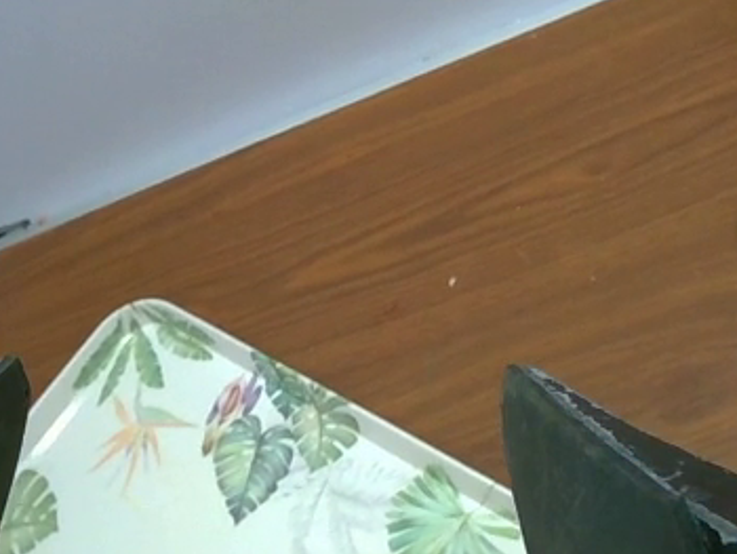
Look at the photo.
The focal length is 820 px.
Operator: How far is point (588, 211) from where the picture was taken, in centimeters? Just the number.
Robot: 54.0
Operator: How far is point (230, 498) from where the picture was taken, in centimeters? Just the number.
Robot: 49.7
Operator: the depth at point (641, 135), in centimeters? Just the number.
Robot: 56.0
Operator: Which has more distance from the camera: point (453, 489) or point (91, 152)?
Robot: point (91, 152)
Operator: From where this photo was taken, how far away is point (279, 550), in centimeters? Just the number.
Robot: 46.8
